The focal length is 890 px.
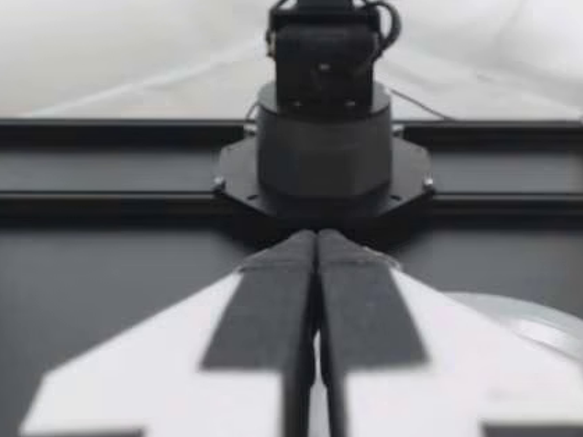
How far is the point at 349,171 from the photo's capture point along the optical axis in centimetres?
77.0

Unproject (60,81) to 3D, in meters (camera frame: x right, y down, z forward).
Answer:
(-0.271, -0.162, 1.055)

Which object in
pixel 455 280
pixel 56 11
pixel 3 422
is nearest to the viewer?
pixel 3 422

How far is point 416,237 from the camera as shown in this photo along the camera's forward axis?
2.503 ft

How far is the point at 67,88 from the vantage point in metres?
1.061

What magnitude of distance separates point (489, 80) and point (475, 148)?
167 millimetres

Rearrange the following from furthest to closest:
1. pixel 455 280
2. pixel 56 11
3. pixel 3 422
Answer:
pixel 56 11
pixel 455 280
pixel 3 422

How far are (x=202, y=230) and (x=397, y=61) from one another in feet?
1.357

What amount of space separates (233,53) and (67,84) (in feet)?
0.681

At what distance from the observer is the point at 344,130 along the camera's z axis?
0.749 metres

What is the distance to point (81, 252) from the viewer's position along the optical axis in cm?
75.1

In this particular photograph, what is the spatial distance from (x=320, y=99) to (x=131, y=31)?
15.51 inches

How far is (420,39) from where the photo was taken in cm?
106.3

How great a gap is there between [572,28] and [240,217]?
46.5 centimetres

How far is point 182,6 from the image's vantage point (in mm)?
1073

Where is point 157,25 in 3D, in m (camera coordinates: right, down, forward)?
(-0.160, -0.232, 1.073)

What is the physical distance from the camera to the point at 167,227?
78.7cm

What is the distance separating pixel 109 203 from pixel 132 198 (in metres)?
0.022

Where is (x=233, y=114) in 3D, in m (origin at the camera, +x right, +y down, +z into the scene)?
(-0.068, -0.121, 1.036)

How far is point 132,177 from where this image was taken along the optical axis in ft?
2.857

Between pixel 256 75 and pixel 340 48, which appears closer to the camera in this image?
pixel 340 48

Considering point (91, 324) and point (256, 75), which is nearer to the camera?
point (91, 324)
